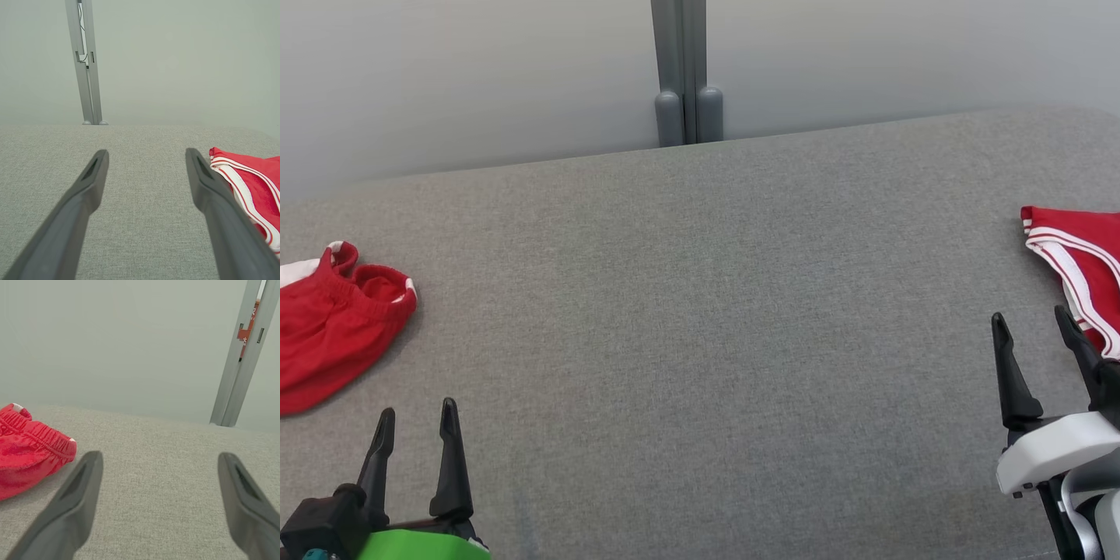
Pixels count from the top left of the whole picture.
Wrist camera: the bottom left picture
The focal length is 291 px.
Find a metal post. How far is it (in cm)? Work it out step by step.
Location: (227, 388)
Edge pixels: (235, 327), (267, 336)
Apparent size = √((267 − 235)² + (336 − 327)²) = 33 px
Actual size ≈ 8.1 cm
Depth = focal length × actual size / apparent size = 291 × 8.1 / 33 = 71.4 cm
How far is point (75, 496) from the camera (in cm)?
8.3
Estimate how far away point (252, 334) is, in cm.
68.9
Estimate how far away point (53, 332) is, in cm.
68.4
